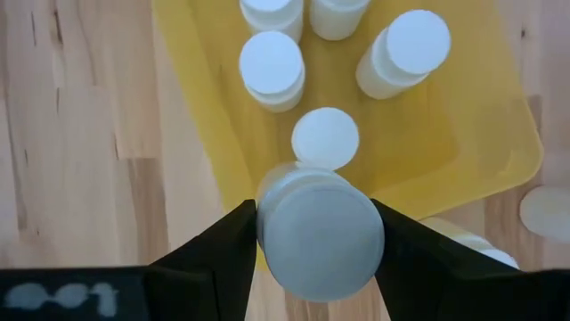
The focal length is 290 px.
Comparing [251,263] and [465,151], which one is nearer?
[251,263]

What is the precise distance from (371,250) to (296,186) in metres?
0.03

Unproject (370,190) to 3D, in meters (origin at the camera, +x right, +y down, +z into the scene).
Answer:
(0.068, 0.022, 0.236)

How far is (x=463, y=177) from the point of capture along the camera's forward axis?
23.4cm

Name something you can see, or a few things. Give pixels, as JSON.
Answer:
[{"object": "basket", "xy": [206, 134]}]

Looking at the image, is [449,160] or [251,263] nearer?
[251,263]

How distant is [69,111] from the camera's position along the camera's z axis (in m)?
0.24

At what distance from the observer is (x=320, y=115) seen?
0.534 feet

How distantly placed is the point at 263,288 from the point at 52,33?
277 mm

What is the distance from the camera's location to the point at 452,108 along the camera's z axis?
232 mm

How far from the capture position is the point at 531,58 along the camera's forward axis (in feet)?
0.75

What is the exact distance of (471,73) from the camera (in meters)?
0.23

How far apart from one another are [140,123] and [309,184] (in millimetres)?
206

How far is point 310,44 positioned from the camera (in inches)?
9.13

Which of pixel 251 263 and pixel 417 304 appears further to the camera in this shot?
pixel 251 263

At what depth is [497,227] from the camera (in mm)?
235

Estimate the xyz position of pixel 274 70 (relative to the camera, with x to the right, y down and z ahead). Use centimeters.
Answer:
(-0.7, -5.2, 16.2)

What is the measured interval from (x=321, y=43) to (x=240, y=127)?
0.310 ft
